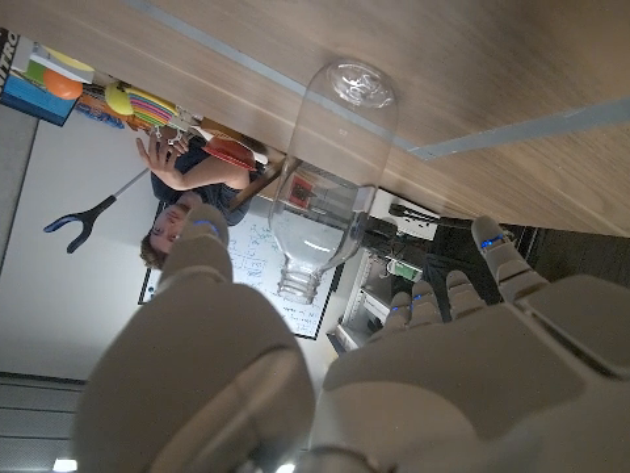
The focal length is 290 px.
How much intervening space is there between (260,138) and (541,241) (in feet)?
5.72

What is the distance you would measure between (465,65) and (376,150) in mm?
61

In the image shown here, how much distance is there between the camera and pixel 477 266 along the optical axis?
4.083 ft

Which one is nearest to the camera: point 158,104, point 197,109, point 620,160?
point 620,160

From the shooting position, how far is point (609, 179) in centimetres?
17.8

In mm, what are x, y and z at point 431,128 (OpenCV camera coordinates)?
(86, -73, 210)

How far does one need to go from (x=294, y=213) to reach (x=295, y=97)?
0.405 ft

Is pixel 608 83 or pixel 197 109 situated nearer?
pixel 608 83

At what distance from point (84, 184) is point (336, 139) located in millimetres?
2265

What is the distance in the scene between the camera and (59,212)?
1919mm

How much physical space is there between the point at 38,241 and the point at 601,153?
2.52m

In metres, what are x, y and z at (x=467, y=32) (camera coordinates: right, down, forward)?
(0.064, -0.077, 0.118)

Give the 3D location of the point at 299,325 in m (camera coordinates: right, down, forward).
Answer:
(-0.103, 0.611, 2.164)

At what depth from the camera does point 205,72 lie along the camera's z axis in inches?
11.04

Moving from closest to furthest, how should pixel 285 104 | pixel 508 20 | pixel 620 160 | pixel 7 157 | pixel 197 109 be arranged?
pixel 508 20 < pixel 620 160 < pixel 285 104 < pixel 197 109 < pixel 7 157

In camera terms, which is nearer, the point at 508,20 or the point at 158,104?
the point at 508,20

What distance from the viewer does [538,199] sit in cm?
26.1

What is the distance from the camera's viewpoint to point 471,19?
0.11 metres

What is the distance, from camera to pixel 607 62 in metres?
0.10

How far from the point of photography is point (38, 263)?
75.68 inches

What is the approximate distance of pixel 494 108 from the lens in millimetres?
159

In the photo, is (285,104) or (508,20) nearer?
(508,20)

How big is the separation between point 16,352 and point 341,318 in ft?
6.96
